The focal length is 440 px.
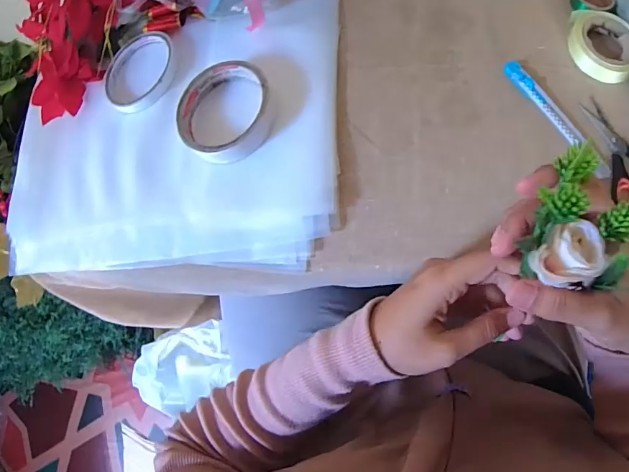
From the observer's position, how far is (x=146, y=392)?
771 mm

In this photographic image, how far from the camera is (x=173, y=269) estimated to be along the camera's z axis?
1.205 feet

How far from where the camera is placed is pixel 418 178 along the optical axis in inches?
13.39

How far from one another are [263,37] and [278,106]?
82 mm

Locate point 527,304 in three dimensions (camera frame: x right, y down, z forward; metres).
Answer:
(0.106, 0.036, 0.204)

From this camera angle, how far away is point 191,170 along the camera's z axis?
0.371 m

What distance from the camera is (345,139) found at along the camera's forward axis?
354 millimetres

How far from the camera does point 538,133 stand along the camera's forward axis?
0.321m

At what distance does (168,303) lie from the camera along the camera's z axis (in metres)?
0.682

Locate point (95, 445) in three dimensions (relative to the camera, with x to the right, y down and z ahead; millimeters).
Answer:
(-612, 530, 957)

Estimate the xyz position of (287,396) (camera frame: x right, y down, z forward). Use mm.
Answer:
(-25, 115, 308)

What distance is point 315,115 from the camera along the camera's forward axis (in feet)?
1.168

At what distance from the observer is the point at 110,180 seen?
386mm
